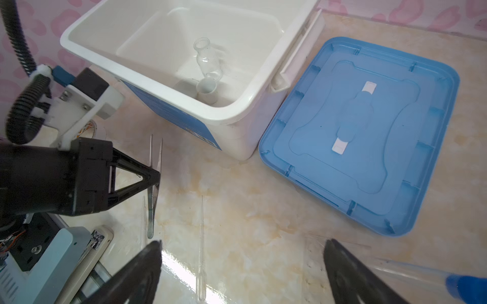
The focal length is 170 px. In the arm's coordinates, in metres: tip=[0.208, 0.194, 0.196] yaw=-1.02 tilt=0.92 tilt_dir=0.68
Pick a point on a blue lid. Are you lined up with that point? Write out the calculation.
Blue lid: at (352, 138)
Where the gripper would land if it went straight down: (260, 242)
Gap right in the image ≈ 0.170 m
Gap up in the image ≈ 0.153 m
Image right, in the arm's axes = (cos(yaw), sin(yaw)) = (cos(-1.02), sin(-1.02)) = (0.523, -0.852)
Image up, in the arm's axes = (-sin(yaw), cos(yaw)) = (0.852, 0.523)
Move = gap right × image right + gap up × image up = 0.170 × (0.523, -0.852) + 0.153 × (0.852, 0.523) = (0.219, -0.065) m
New position = tip + move = (0.208, 0.194) + (0.219, -0.065) = (0.427, 0.129) m
Distance to move = √(0.219² + (-0.065)²) = 0.228 m
Lined up (within 0.02 m)? 0.228 ≥ 0.02, so no
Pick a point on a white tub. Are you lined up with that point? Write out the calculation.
White tub: at (132, 37)
Where the gripper would land if it went straight down: (260, 242)
Gap right in the image ≈ -0.217 m
Gap up in the image ≈ 0.333 m
Image right, in the arm's axes = (cos(yaw), sin(yaw)) = (cos(-1.02), sin(-1.02)) = (0.523, -0.852)
Image up, in the arm's axes = (-sin(yaw), cos(yaw)) = (0.852, 0.523)
Move = gap right × image right + gap up × image up = -0.217 × (0.523, -0.852) + 0.333 × (0.852, 0.523) = (0.170, 0.359) m
New position = tip + move = (0.208, 0.194) + (0.170, 0.359) = (0.378, 0.553) m
Distance to move = √(0.170² + 0.359²) = 0.397 m
Lined up (within 0.02 m)? 0.397 ≥ 0.02, so no
